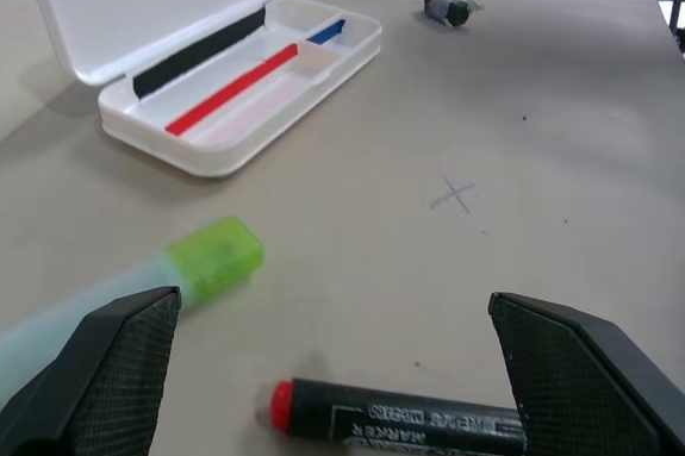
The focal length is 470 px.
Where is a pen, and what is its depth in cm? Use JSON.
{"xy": [405, 420], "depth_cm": 16.0}
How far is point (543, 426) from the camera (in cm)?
8.1
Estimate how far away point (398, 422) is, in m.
0.160
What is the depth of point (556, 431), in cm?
7.7
